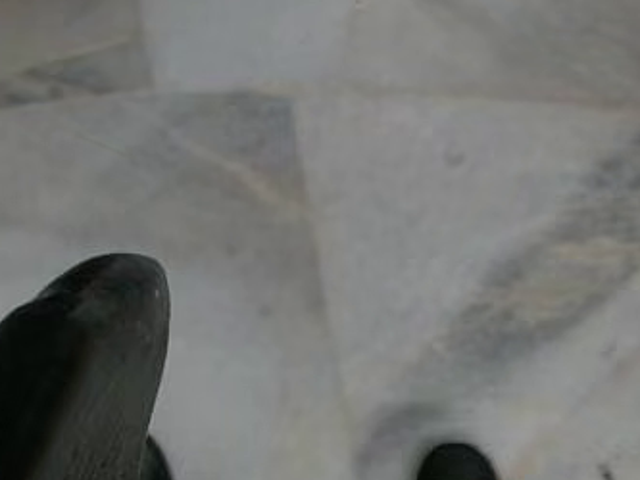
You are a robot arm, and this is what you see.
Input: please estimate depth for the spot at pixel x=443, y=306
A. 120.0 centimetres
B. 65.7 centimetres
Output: B.
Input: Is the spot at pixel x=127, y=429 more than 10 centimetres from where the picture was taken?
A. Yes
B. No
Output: B.
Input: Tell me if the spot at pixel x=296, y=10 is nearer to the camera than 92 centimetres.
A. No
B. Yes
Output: B.
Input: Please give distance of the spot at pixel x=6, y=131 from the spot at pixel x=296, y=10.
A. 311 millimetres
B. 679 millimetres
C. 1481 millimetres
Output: A.
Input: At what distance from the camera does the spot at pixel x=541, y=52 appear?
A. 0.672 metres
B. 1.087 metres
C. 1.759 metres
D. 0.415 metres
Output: A.
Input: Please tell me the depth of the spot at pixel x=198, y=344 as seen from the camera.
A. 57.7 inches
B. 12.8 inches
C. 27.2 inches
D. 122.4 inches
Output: C.
